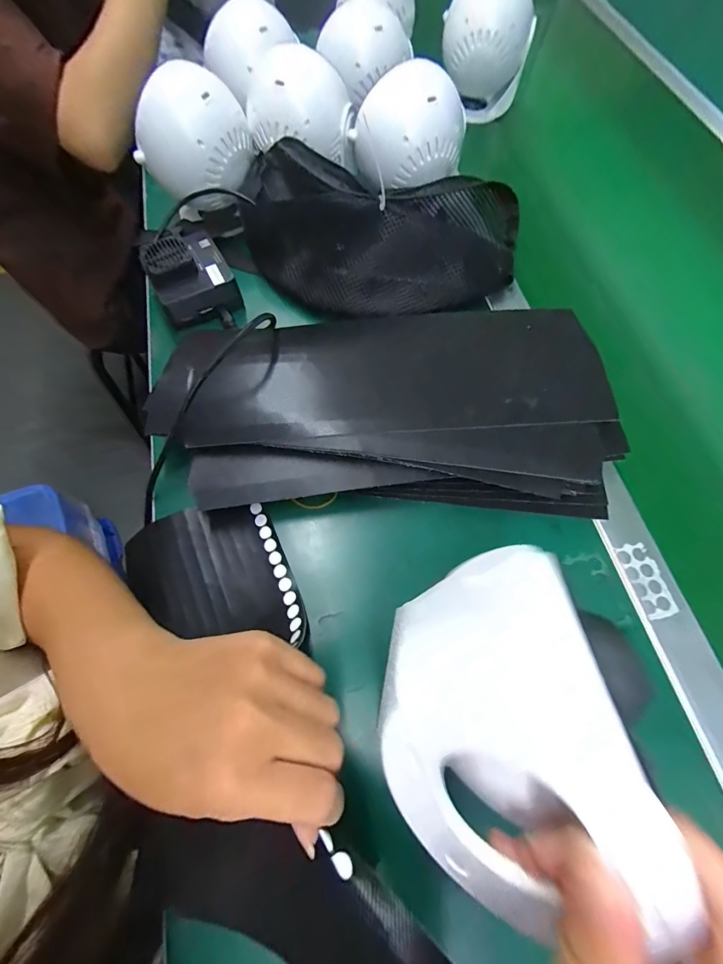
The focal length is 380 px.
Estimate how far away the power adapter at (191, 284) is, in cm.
37.2
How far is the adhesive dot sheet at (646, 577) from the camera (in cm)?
29.2
